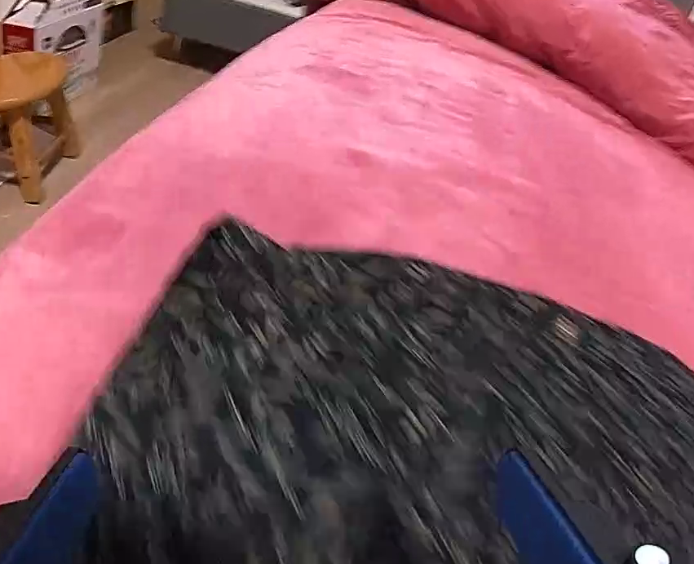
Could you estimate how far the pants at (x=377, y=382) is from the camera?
approximately 17.7 cm

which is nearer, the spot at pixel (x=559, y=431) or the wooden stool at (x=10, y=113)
the spot at pixel (x=559, y=431)

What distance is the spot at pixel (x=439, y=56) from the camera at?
approximately 55.0 cm

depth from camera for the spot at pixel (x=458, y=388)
approximately 18.6 cm

